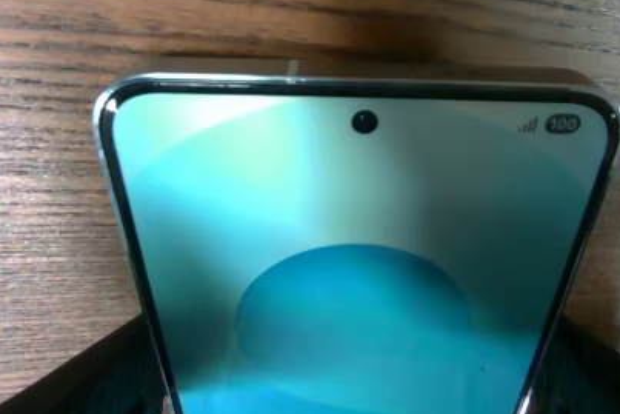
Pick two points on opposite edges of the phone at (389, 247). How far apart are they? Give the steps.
Actual size ≈ 6.9 cm
Endpoints: (128, 247), (582, 247)
Size in the image = 582 - 128 = 454 px
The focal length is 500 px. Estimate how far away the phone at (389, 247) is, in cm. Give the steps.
Distance from the camera = focal length × actual size / size in the image = 500 × 6.9 / 454 = 7.6 cm
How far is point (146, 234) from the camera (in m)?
0.071
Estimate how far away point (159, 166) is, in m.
0.066
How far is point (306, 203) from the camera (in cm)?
7.1
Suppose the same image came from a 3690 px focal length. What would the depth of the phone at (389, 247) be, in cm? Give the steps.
Distance from the camera = focal length × actual size / size in the image = 3690 × 6.9 / 454 = 56.1 cm
